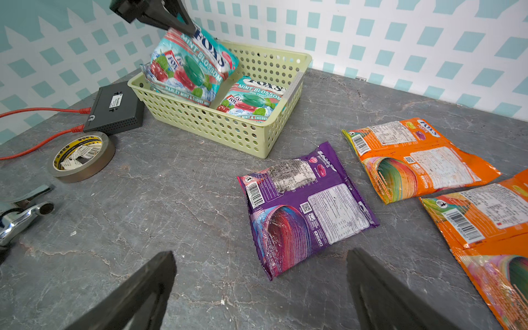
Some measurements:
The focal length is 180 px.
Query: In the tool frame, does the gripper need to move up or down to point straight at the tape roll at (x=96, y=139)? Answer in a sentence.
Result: In gripper coordinates, the vertical direction toward the tape roll at (x=96, y=139) is down.
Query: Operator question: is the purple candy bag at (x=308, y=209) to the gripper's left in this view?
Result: No.
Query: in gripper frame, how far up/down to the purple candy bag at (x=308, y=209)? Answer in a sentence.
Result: The gripper's vertical error to the purple candy bag at (x=308, y=209), expressed in its own frame, is 7.2 cm down.
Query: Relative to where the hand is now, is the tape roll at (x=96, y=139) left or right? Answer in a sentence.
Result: With respect to the fingers, the tape roll is located on the left.
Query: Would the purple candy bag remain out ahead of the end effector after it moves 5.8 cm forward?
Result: Yes.
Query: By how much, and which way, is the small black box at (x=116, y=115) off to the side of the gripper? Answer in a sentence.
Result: The left/right gap between the gripper fingers and the small black box measures 30.5 cm to the left.
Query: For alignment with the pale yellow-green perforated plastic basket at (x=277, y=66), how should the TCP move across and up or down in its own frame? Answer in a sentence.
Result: The in-plane displacement between the gripper axis and the pale yellow-green perforated plastic basket amounts to 3.6 cm to the right and 7.7 cm up.
